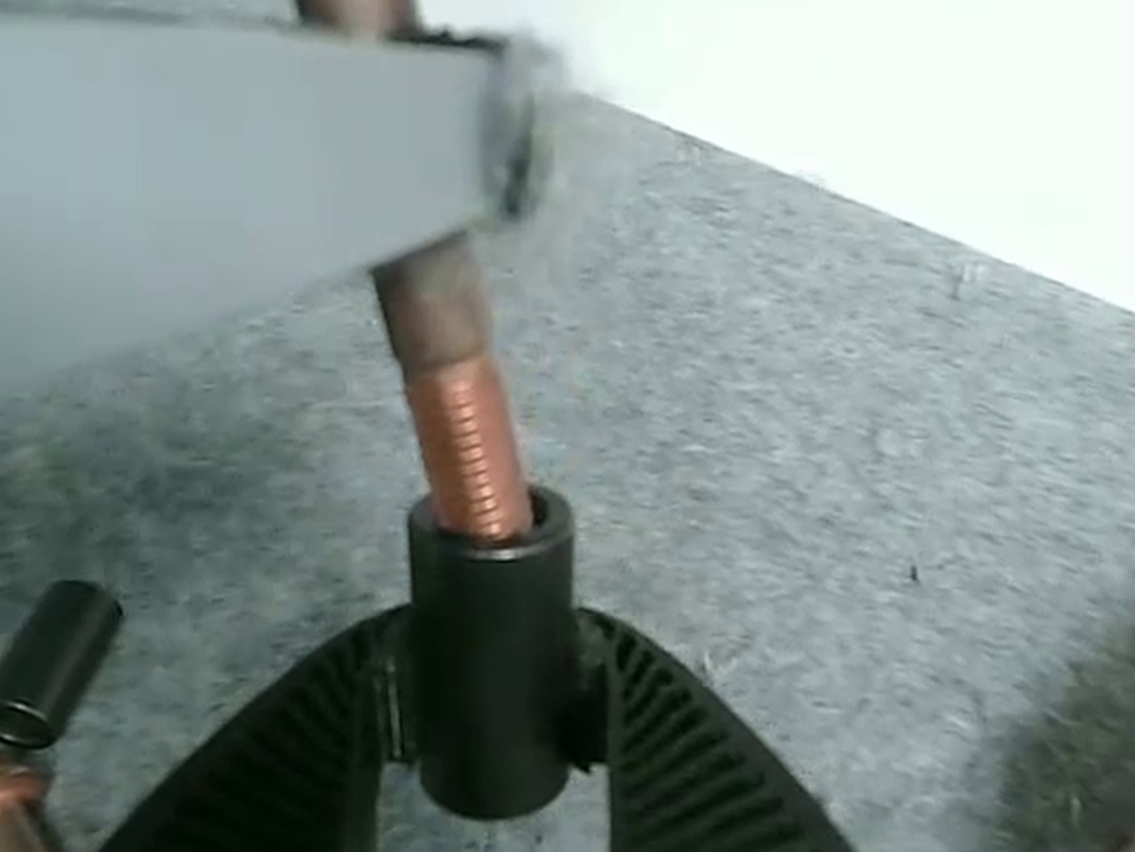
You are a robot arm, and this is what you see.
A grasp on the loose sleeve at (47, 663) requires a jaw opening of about 2 cm.
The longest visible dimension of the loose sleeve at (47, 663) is 4 cm.
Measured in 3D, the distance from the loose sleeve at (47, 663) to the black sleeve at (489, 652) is 14 cm.
